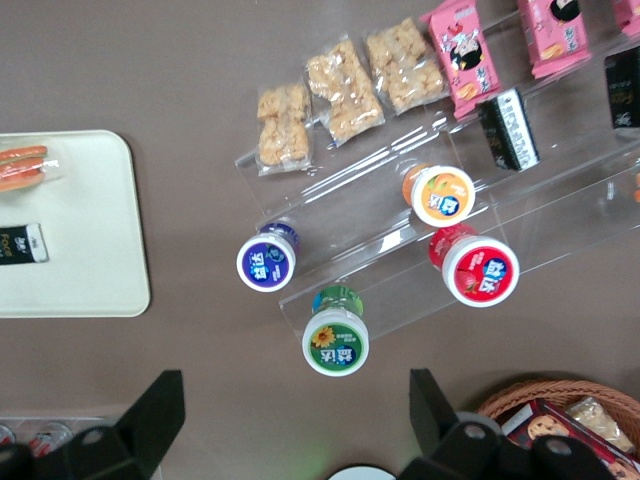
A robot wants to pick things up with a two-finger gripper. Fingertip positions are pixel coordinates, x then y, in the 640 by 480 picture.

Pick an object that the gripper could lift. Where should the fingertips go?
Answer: [[483, 92], [509, 177]]

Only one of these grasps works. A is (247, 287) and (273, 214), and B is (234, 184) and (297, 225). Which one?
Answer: A

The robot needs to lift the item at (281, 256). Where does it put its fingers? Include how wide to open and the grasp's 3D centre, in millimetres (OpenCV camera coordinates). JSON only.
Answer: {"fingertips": [[240, 233], [301, 278]], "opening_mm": 77, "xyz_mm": [-54, 16, 396]}

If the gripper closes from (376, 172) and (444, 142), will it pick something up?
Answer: No

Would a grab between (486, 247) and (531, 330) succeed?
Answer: No

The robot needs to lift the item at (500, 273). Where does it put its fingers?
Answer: [[424, 253], [514, 235]]

